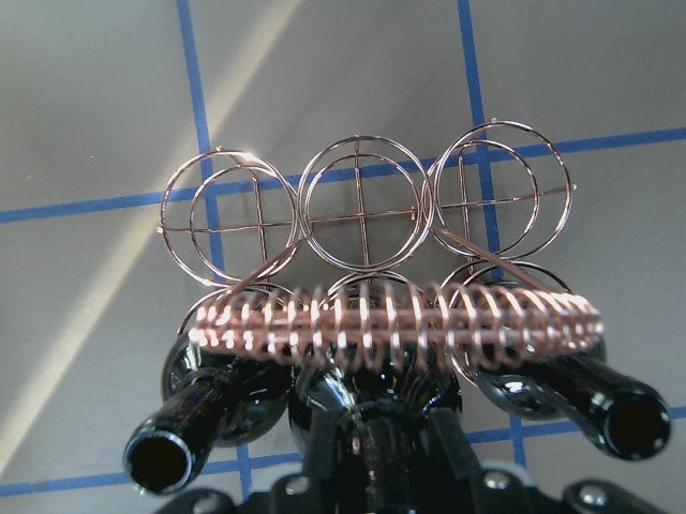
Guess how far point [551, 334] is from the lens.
0.14 m
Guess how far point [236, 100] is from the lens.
0.42 m
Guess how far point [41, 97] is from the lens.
0.43 m
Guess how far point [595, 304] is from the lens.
0.42 m
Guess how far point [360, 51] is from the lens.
0.42 m
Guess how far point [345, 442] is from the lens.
0.14 m
